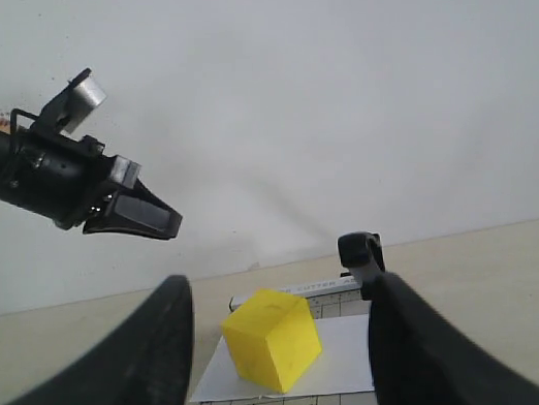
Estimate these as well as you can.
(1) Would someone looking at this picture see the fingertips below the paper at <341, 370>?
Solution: no
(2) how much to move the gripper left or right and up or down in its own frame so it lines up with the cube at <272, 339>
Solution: left: 0.6 centimetres / down: 21.9 centimetres
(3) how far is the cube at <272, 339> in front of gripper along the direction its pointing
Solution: 26.5 centimetres
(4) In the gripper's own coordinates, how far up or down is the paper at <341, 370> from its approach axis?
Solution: down: 26.1 centimetres
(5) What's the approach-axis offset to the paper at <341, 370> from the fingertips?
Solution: 27.4 centimetres
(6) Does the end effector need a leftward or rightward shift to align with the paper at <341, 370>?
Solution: right
